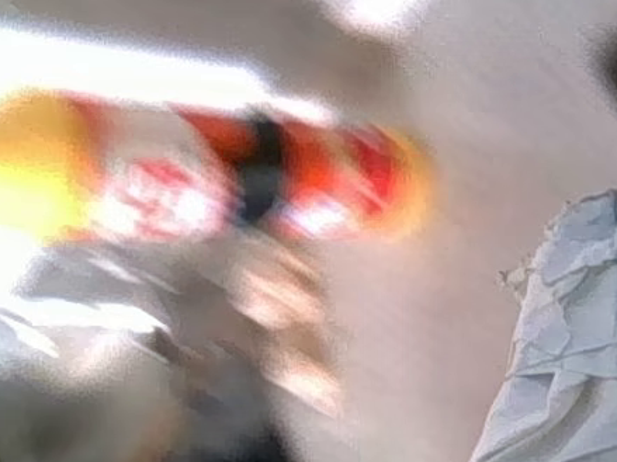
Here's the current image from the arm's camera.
(1) How far away does pixel (90, 405) sit from the point where this was shot in centimeters? Roughly is fine. Digits only.
Solution: 67
(2) Distance from camera: which is greater, the red-and-yellow bottle at (159, 167) or pixel (70, 23)?
Solution: pixel (70, 23)
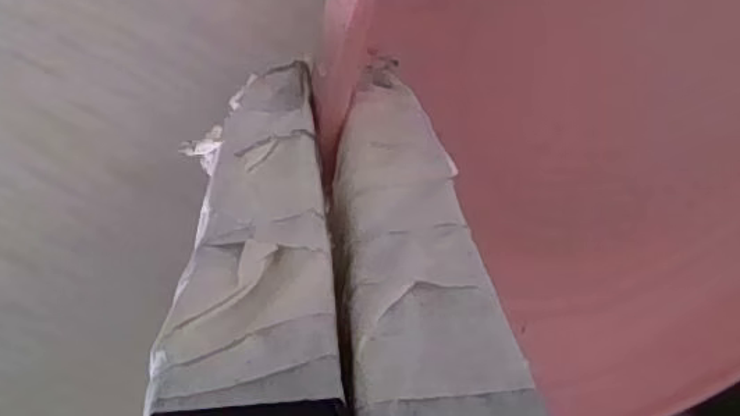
(3) How far away does pixel (532, 57) sit from the point where this was shot in centimeters? Roughly is fine. Digits only.
Solution: 18
(4) Distance from camera: which is greater, pixel (34, 9) or pixel (84, 213)?
Solution: pixel (84, 213)
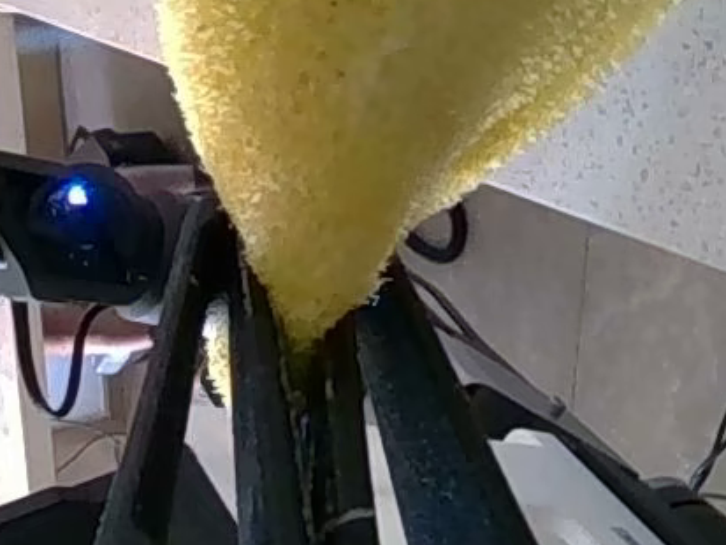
(5) How far away does pixel (637, 296) sit from the point where this was shot in centimeters? Roughly is fine. Digits only.
Solution: 166
(6) Distance from camera: which is greater, pixel (612, 486) or pixel (656, 377)?
Solution: pixel (656, 377)
